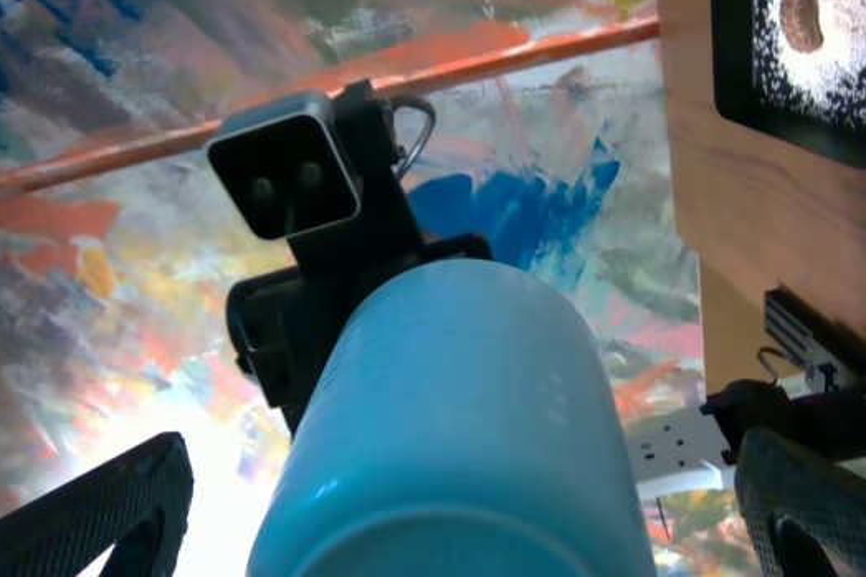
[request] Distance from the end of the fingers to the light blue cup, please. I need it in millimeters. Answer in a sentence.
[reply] The fingertips are 23 millimeters from the light blue cup.
